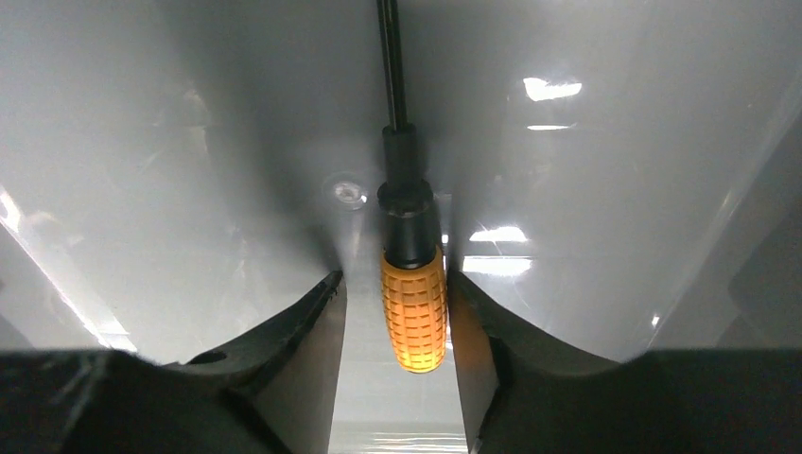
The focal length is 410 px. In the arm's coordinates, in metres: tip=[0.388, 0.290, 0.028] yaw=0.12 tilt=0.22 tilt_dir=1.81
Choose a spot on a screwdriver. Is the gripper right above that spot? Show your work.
Screwdriver: pixel (413, 307)
Going straight down, the gripper lands at: (398, 279)
Offset right in the picture ≈ 0.005 m
Offset up in the picture ≈ 0.003 m
Picture right, in the arm's axes = (cos(yaw), sin(yaw)) = (cos(0.12), sin(0.12)) = (0.993, 0.120)
Picture up, in the arm's axes = (-sin(yaw), cos(yaw)) = (-0.120, 0.993)
Move = offset right * picture right + offset up * picture up = 0.005 * (0.993, 0.120) + 0.003 * (-0.120, 0.993) = (0.005, 0.004) m
Target = tip + move = (0.388, 0.290) + (0.005, 0.004) = (0.393, 0.294) m
Distance to move = sqrt(0.005^2 + 0.004^2) = 0.006 m
Lined up (within 0.02 m)? 0.006 < 0.02, so yes
